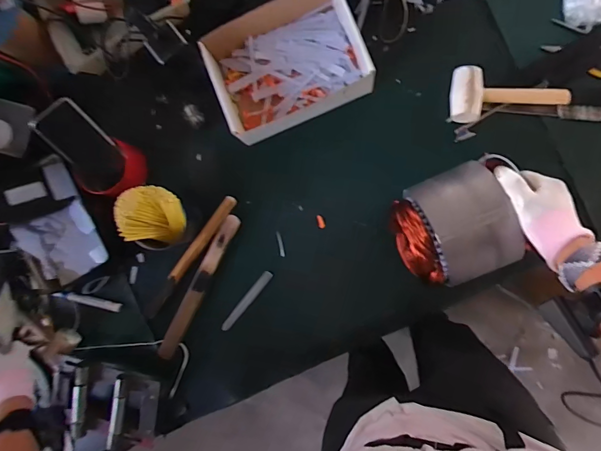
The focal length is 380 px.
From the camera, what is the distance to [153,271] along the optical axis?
696mm

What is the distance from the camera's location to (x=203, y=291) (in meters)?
0.681

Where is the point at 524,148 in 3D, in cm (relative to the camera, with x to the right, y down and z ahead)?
(37.5, -12.9, 64.3)

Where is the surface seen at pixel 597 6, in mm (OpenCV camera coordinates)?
(457, -337, 591)

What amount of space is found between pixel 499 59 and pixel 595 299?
42.1 centimetres

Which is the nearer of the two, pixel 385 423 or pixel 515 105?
pixel 385 423

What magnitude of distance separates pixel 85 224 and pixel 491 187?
2.152 ft

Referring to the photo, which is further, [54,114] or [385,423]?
[54,114]

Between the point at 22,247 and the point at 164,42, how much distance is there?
476mm

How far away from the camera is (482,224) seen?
1.623ft

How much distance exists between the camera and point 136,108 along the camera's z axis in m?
0.682

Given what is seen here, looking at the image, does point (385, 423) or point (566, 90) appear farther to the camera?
point (566, 90)

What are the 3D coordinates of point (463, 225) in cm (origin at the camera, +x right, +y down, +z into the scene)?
(21.1, 0.0, 50.0)

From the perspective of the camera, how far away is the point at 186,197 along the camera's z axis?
2.071 feet

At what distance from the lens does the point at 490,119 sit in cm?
63.6

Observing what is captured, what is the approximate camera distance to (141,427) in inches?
27.19

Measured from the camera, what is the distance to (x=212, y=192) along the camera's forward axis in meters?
0.662

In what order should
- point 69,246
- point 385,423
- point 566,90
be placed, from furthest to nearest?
point 69,246 → point 566,90 → point 385,423

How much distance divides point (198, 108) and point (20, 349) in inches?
20.26

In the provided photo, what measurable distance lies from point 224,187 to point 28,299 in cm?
42.2

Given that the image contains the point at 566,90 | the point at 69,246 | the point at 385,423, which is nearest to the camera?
the point at 385,423

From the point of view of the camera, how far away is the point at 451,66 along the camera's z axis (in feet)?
2.122

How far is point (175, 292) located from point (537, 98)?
689mm
